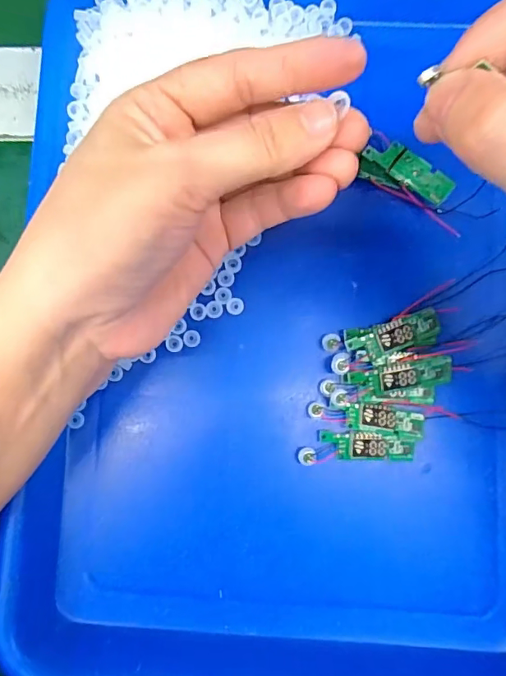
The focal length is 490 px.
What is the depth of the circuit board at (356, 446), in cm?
21.9
